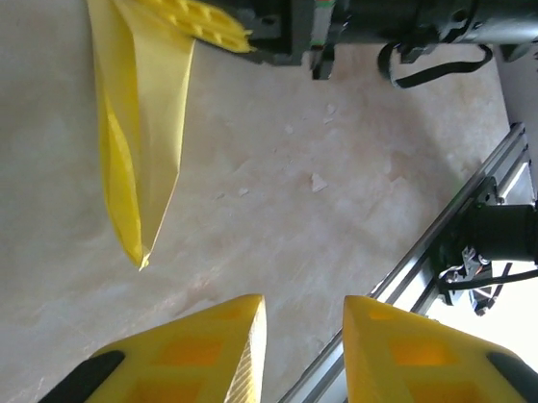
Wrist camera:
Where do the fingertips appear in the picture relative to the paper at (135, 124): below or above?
Below.
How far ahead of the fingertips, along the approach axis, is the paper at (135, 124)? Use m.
0.09 m.
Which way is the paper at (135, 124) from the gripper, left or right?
Left.
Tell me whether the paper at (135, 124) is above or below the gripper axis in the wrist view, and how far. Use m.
0.02 m up.
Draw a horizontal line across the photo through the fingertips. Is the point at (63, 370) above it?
No.
